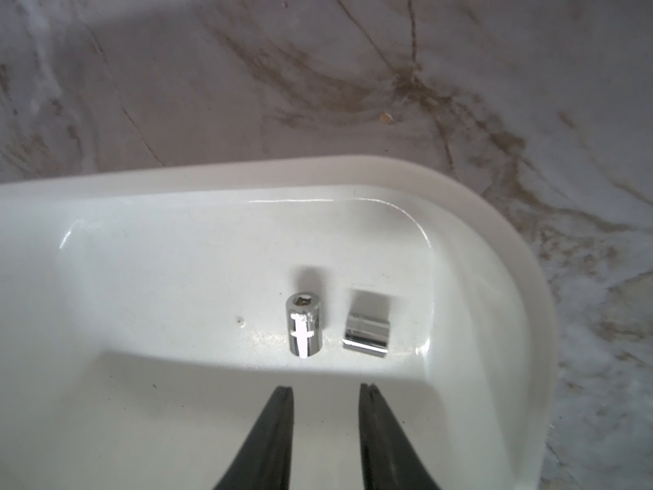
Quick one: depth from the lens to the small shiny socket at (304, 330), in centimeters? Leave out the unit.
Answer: 14.9
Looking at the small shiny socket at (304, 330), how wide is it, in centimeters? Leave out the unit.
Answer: 1.7
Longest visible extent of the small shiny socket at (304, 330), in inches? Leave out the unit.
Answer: 1.4
